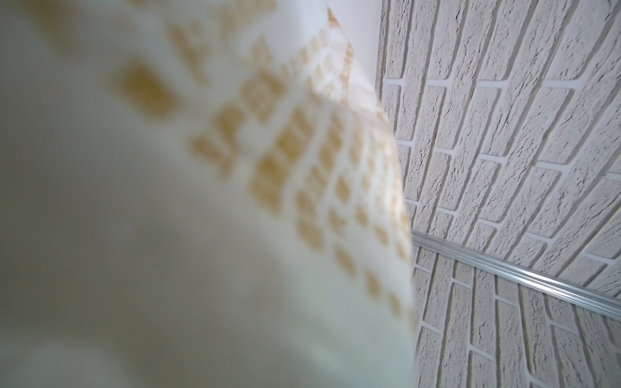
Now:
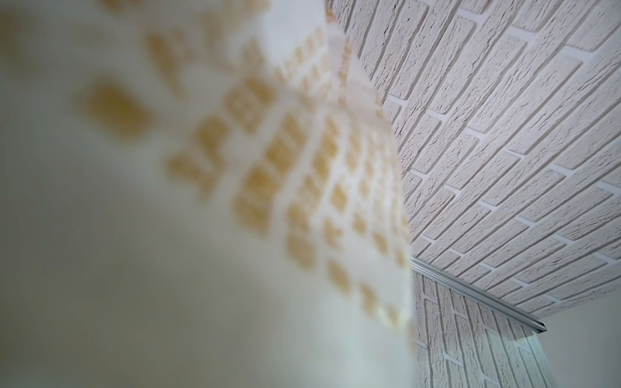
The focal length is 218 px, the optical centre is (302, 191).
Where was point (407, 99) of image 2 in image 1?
[505, 77]
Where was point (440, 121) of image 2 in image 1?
[567, 88]
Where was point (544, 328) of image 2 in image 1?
out of view
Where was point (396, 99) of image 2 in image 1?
[489, 82]
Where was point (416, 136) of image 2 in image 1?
[531, 117]
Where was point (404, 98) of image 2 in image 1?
[499, 77]
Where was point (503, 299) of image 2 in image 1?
out of view
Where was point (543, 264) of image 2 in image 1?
out of view
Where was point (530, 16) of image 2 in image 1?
out of view
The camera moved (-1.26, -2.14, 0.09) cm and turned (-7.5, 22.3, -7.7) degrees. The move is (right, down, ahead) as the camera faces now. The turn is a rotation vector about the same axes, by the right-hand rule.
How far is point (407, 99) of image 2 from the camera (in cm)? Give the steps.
Same point in image 1: (505, 77)
Lens distortion: small, but non-square pixels can throw off triangulation
Estimated depth ~ 51.6 cm
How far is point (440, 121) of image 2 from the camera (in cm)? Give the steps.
Same point in image 1: (567, 88)
Lens distortion: small, but non-square pixels can throw off triangulation
Estimated depth ~ 51.3 cm
